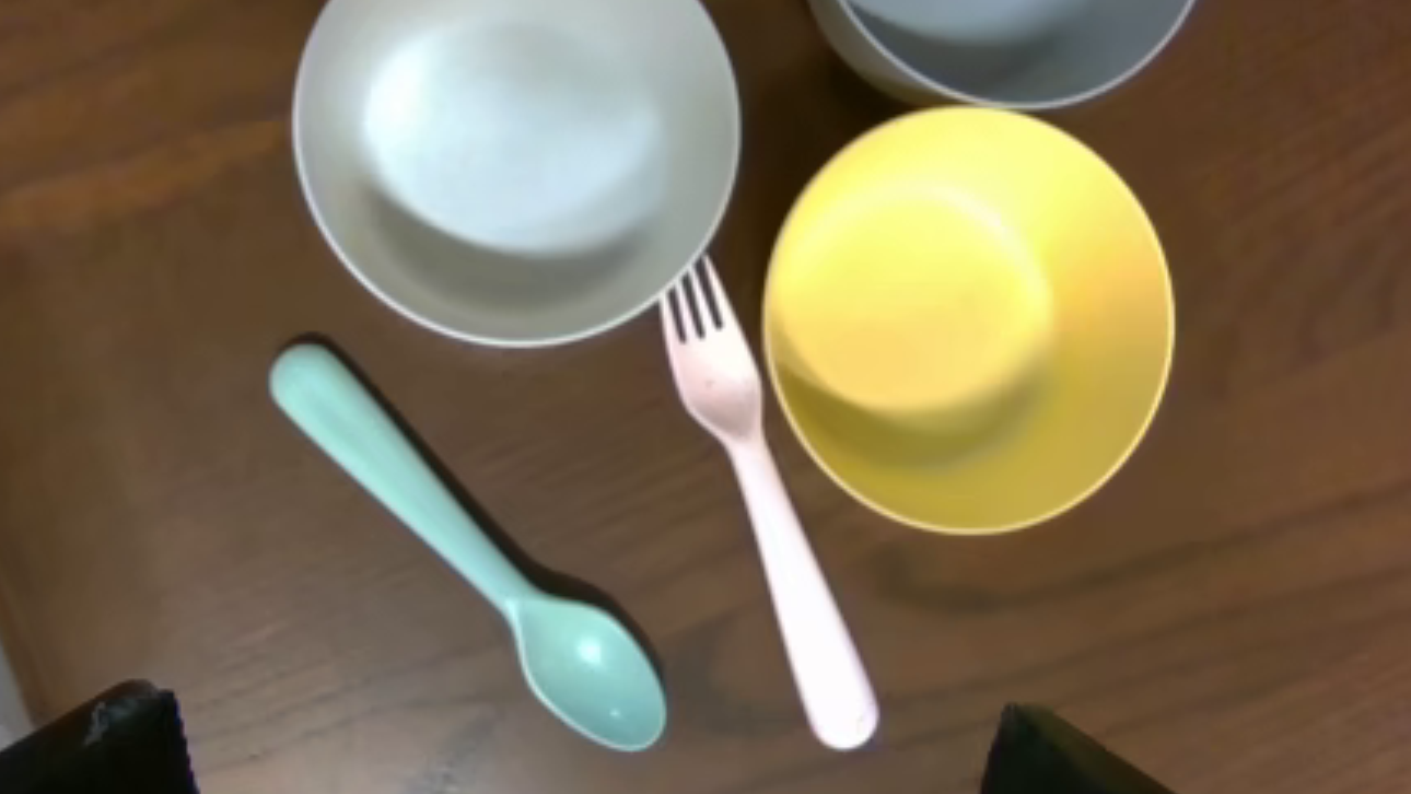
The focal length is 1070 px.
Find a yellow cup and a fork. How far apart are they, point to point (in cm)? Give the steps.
Yellow cup: at (969, 280), depth: about 33.8 cm
Fork: at (700, 329), depth: about 33.3 cm
Gap across the image: about 8.8 cm
Depth gap = 33.8 - 33.3 = 0.5 cm
Total distance = sqrt(gap across the image^2 + depth gap^2) = sqrt(8.8^2 + 0.5^2) = 8.8 cm
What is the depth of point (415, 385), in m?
0.328
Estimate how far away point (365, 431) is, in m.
0.319
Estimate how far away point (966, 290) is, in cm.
33.8
